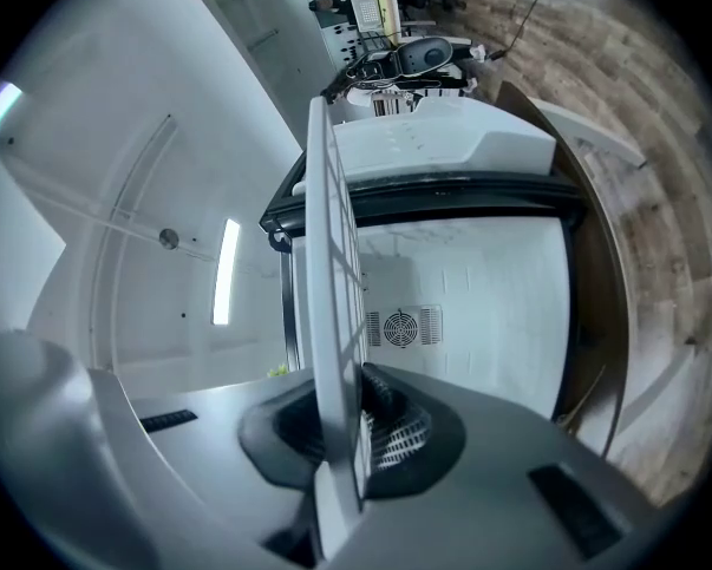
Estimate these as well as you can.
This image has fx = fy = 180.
The camera sees the surface at [273, 386] at a depth of 0.066 m.
The camera sees the surface at [261, 340] at a depth of 3.305 m.
The camera sees the surface at [239, 181] at a depth of 2.531 m.
